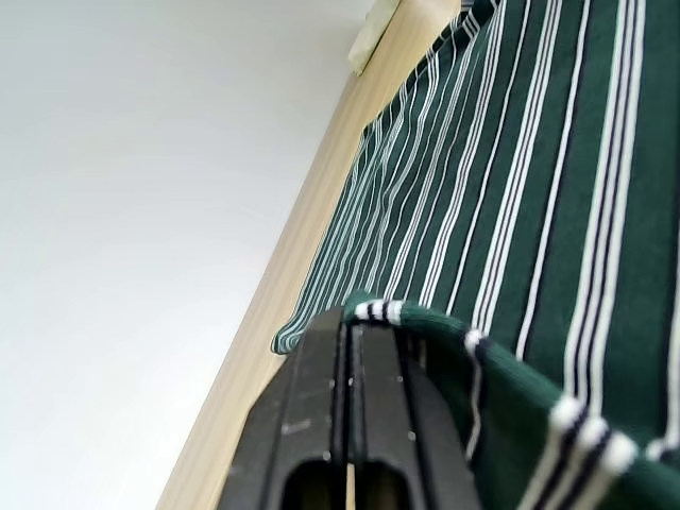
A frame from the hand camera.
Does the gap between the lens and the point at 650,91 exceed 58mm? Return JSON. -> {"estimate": true}
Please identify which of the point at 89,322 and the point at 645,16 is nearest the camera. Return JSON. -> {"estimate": "point at 645,16"}
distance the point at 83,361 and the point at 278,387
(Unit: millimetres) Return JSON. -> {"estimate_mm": 616}
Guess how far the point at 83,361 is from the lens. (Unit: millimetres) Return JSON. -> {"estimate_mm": 509}
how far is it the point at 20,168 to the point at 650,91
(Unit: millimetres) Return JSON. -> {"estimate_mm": 721}
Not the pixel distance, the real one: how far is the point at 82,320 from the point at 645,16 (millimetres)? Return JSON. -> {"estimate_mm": 685}
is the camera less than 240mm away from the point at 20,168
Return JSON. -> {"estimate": false}
